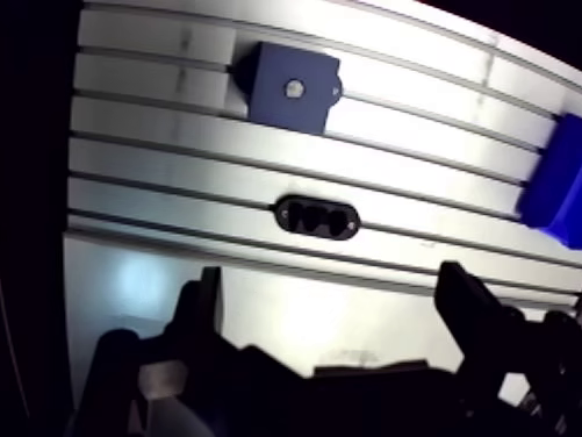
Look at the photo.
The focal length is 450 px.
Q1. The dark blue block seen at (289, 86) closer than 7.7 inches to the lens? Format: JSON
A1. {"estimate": false}

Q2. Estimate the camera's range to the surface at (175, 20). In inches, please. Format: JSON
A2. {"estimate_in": 16.8}

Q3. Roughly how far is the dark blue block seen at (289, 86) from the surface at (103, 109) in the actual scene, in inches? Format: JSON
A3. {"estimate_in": 8.5}

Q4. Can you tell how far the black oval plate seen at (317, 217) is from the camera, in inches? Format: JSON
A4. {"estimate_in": 20.5}

